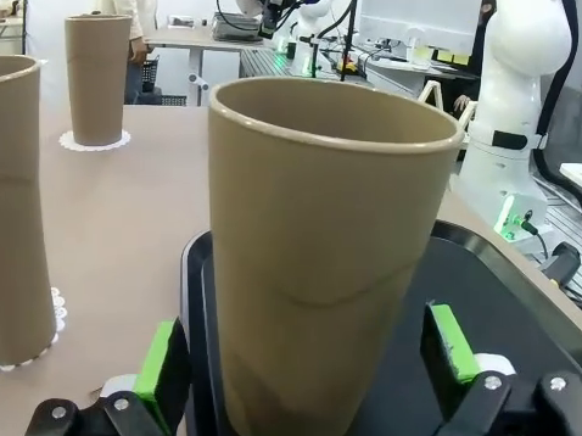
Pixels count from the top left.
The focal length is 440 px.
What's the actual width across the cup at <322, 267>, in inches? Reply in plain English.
The cup at <322, 267> is approximately 2.7 in in width.

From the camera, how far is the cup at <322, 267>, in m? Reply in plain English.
Relative to the camera, the cup at <322, 267> sits at a depth of 0.124 m.

